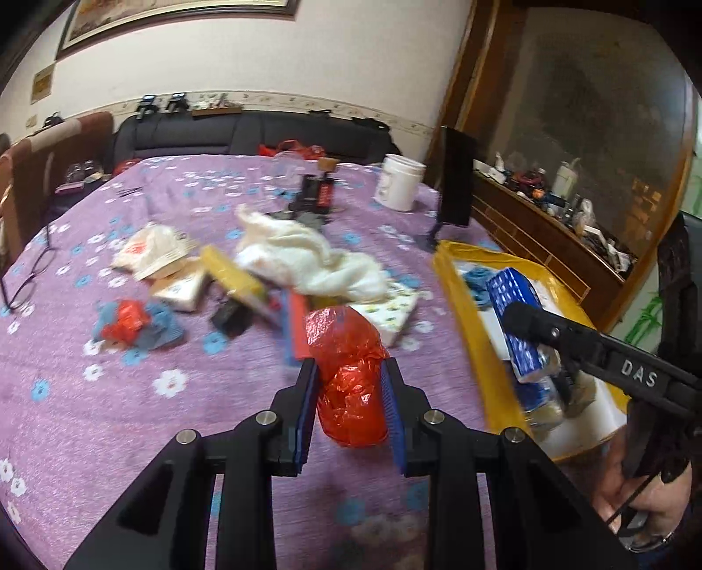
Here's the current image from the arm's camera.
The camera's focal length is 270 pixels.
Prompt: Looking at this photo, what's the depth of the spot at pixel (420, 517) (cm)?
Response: 12.2 cm.

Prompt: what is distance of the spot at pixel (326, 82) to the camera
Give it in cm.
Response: 133.4 cm.

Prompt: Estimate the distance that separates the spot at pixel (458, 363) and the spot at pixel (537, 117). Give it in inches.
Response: 60.4 in.

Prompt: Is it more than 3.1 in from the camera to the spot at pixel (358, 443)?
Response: Yes.

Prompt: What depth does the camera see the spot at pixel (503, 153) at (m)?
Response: 1.221 m.

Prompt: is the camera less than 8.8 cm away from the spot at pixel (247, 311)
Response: No.

